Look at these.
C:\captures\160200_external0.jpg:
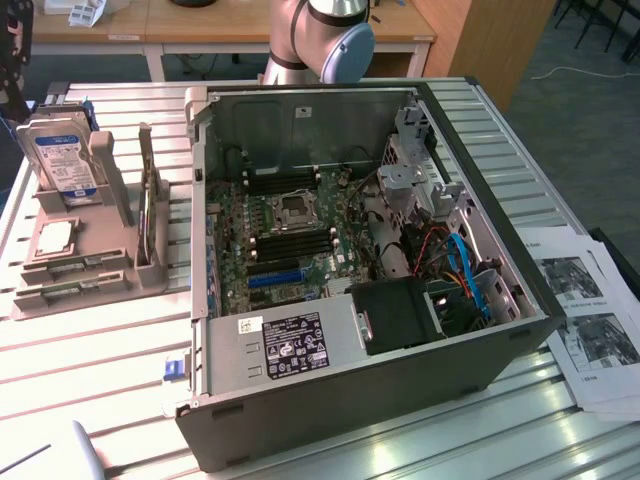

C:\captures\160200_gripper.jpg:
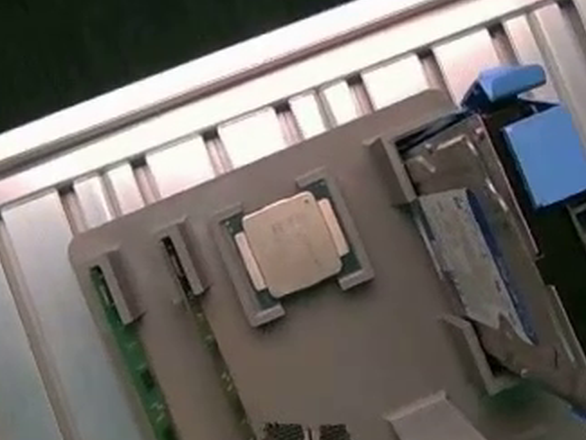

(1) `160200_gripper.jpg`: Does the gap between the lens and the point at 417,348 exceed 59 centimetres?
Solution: no
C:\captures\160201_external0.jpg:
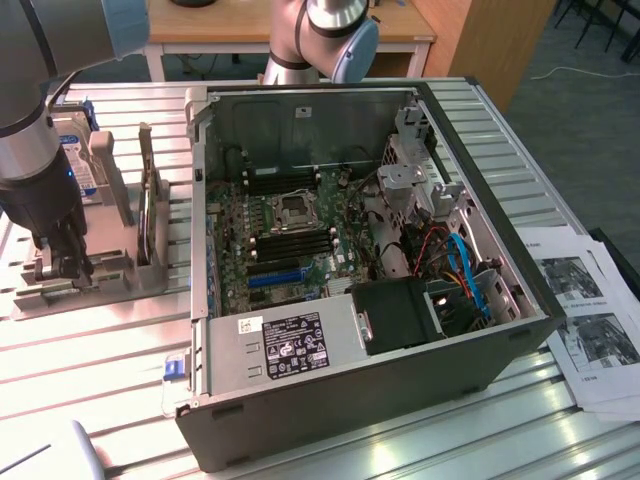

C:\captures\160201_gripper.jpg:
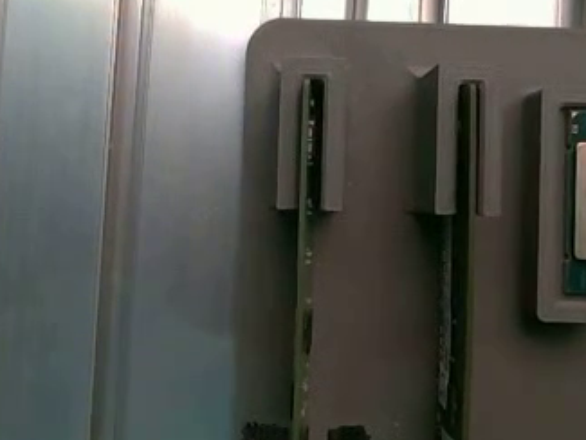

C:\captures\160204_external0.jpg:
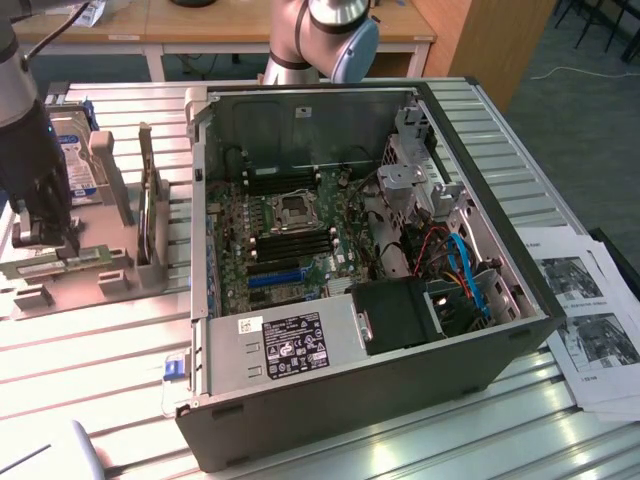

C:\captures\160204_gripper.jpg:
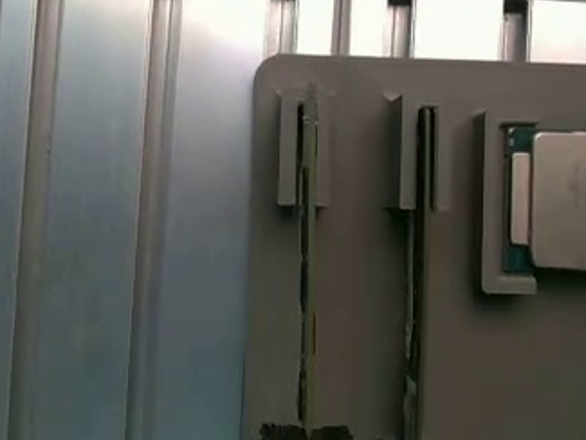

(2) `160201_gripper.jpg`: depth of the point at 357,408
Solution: From the lens, the point at 357,408 is about 18.5 centimetres away.
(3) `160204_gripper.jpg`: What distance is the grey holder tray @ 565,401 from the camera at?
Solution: The grey holder tray @ 565,401 sits 23.7 centimetres from the camera.
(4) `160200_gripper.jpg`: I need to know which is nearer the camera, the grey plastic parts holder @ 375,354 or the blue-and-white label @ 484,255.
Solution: Of the two, the grey plastic parts holder @ 375,354 and the blue-and-white label @ 484,255, the one nearest the camera is the blue-and-white label.
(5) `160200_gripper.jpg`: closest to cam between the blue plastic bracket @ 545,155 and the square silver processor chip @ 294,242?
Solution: In the depth comparison of the blue plastic bracket @ 545,155 and the square silver processor chip @ 294,242, the closer one is the blue plastic bracket.
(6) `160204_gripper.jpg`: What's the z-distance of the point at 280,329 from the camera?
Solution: The camera sees the point at 280,329 at a depth of 23.5 centimetres.
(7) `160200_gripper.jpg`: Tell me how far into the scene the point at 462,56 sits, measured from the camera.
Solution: In camera coordinates, the point at 462,56 has a depth of 36.9 centimetres.
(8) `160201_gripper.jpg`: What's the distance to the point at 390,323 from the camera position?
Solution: Judging by eye, the point at 390,323 is 18.5 centimetres from the camera.
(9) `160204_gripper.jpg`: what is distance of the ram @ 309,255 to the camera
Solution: The depth of the ram @ 309,255 is 22.9 centimetres.
